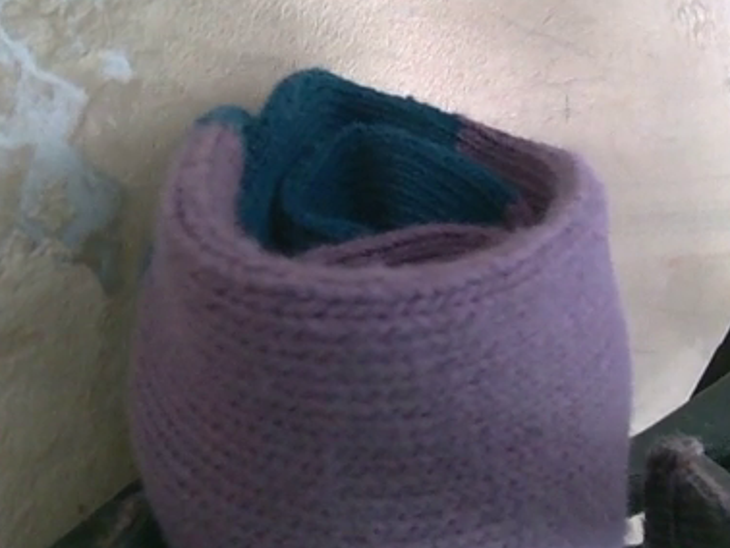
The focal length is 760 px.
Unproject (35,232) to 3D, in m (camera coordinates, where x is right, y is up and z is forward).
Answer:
(-0.037, 0.005, 0.087)

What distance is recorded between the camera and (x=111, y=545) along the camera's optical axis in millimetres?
72

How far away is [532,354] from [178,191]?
1.50 inches

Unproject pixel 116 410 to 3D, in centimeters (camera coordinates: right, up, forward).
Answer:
(-3.0, -1.6, 9.5)

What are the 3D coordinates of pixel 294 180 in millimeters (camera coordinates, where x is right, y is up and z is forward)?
(-9, 12, 97)

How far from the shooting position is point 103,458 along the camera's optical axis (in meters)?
0.094

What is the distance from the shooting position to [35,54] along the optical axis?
87 mm

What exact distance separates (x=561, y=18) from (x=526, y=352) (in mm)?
158

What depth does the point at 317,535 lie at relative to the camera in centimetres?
6.3

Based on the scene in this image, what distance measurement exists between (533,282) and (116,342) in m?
0.056

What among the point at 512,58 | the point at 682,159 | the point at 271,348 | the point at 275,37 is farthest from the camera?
the point at 682,159

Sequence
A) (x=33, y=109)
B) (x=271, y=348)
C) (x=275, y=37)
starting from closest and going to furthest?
(x=271, y=348) → (x=33, y=109) → (x=275, y=37)

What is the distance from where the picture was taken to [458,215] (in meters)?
0.099

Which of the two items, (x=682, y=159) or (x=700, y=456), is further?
(x=682, y=159)

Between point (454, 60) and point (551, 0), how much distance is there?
0.180 feet

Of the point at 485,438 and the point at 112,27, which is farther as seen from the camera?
the point at 112,27

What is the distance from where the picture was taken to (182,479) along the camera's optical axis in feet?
0.229

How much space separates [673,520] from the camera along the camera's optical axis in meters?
0.080

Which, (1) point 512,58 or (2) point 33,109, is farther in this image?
(1) point 512,58

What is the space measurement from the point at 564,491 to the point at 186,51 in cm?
7.5

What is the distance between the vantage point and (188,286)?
67 millimetres

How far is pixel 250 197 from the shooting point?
0.295 ft
